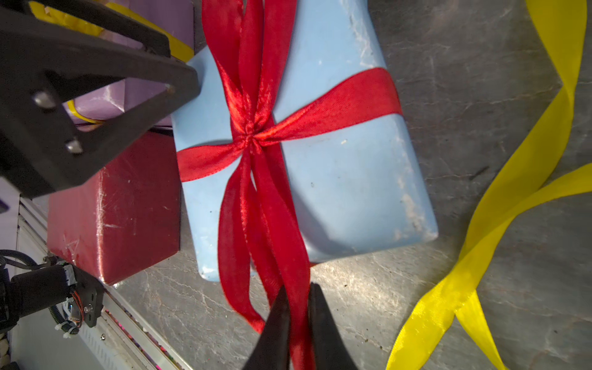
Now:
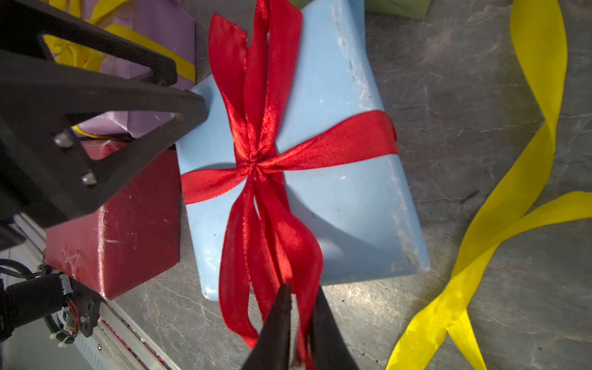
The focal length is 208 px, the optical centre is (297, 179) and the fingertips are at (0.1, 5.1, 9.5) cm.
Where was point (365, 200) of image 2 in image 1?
[368, 164]
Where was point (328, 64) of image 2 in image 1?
[327, 22]
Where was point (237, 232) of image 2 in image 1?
[235, 210]
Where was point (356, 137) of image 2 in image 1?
[357, 98]
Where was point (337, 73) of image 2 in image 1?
[337, 31]
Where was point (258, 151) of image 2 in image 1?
[255, 123]
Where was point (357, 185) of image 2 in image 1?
[358, 149]
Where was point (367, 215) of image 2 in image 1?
[369, 181]
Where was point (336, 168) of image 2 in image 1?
[337, 133]
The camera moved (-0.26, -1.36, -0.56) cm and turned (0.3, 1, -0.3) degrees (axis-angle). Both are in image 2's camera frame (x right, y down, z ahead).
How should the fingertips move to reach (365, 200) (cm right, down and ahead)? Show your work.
Same point in image 1: (368, 164)
Lens distortion: small
With the camera's turn undone = (368, 164) rotated by (-0.3, -1, 0.3) degrees = (364, 166)
Disparity in y = 166 - 200 = -34 px
Pixels from centre = 166 - 179 = -13 px
Depth = (focal length * move down - pixels from centre * move ahead) / disparity = (208 * (-1.36) - (-13) * (-0.56)) / (-34) = (-282.88 - 7.28) / (-34) = -290.16 / (-34) = 8.5 cm
Right of the camera = (x - centre x) * depth / focal length = (365 - 297) * 8.5 / 208 = 2.8 cm
Down from the camera = (y - centre y) * depth / focal length = (200 - 179) * 8.5 / 208 = 0.9 cm
Offset = (right, down, depth) - fingertips = (2.8, 0.9, 8.5) - (0.1, 5.1, 9.5) = (2.7, -4.2, -1.0) cm
Would the fingertips close on that exact spot? no
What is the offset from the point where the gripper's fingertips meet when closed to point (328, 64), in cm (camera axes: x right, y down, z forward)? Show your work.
Same point in image 1: (327, 22)
Lens distortion: small
With the camera's turn undone = (327, 22) rotated by (-0.3, -1, 0.3) degrees = (324, 24)
Disparity in y = 24 - 64 = -40 px
Pixels from centre = 24 - 179 = -155 px
Depth = (focal length * move down - pixels from centre * move ahead) / disparity = (208 * (-1.36) - (-155) * (-0.56)) / (-40) = (-282.88 - 86.8) / (-40) = -369.68 / (-40) = 9.2 cm
Right of the camera ≈ 1.4 cm
Down from the camera ≈ -4.8 cm
Offset = (right, down, depth) - fingertips = (1.4, -4.8, 9.2) - (0.1, 5.1, 9.5) = (1.3, -9.9, -0.3) cm
Would the fingertips close on that exact spot? no
